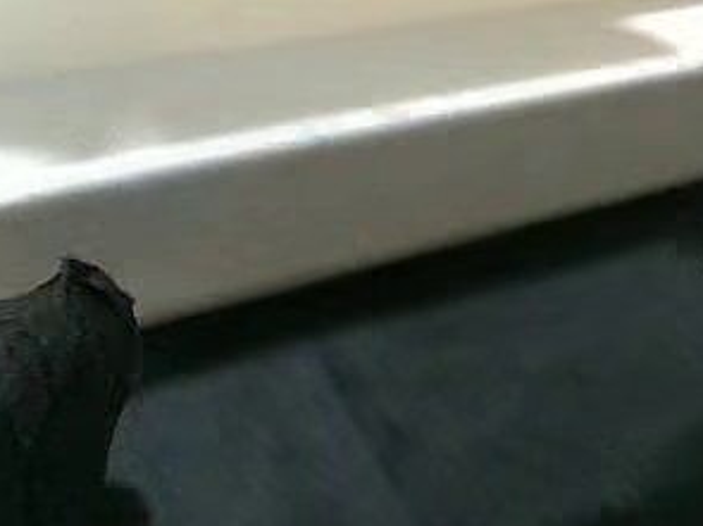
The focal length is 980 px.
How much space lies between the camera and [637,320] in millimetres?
159

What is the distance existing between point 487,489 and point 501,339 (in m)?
0.025

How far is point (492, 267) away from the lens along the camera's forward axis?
15.8 centimetres

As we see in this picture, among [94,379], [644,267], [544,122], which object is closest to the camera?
[94,379]

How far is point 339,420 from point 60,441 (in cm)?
5.7

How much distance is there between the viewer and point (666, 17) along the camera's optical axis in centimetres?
21.4

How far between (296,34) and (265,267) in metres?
0.068

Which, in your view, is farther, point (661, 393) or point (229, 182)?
point (661, 393)

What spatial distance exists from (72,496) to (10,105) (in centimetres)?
9.1

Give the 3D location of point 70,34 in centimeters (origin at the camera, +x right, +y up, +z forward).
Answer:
(-4.7, 3.8, 16.1)

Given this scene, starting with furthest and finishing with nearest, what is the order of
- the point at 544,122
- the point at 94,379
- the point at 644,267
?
the point at 644,267 → the point at 544,122 → the point at 94,379

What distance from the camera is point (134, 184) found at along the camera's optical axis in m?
0.106

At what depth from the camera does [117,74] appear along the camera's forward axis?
170 mm

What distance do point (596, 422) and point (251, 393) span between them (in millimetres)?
51

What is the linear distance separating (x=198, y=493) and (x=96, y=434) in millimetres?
34

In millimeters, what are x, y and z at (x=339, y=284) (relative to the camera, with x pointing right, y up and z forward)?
(-2, -3, 150)

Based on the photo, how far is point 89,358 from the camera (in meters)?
0.091

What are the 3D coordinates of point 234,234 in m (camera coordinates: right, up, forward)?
(-0.014, 0.004, 0.119)

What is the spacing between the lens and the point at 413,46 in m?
0.188

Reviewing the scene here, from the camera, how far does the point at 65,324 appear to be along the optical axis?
0.285 feet

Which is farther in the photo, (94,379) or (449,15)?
(449,15)

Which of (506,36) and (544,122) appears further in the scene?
(506,36)

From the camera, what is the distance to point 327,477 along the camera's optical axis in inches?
5.17
